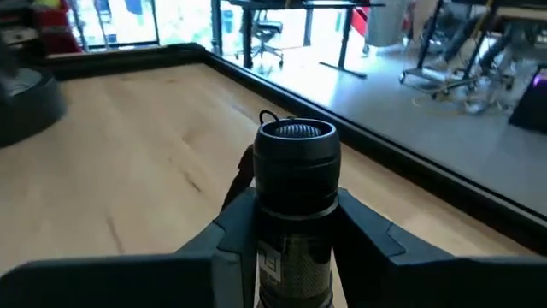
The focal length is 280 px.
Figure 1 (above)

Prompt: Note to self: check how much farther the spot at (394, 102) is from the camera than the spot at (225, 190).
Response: Roughly 95.1 inches.

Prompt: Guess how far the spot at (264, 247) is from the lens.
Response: Roughly 3.6 inches.

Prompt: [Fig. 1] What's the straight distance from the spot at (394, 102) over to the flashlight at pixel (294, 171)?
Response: Roughly 112.3 inches.

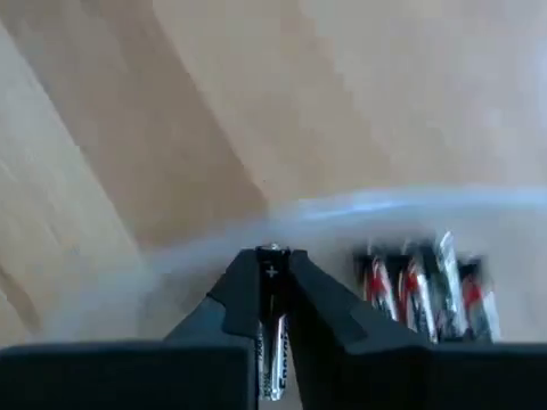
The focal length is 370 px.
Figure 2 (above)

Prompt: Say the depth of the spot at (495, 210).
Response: Roughly 5.0 inches.

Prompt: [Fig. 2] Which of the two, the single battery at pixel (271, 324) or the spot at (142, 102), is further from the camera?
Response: The spot at (142, 102).

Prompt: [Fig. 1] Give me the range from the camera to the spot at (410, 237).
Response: Roughly 2.7 inches.

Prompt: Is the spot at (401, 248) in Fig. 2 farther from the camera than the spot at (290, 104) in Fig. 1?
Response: No.

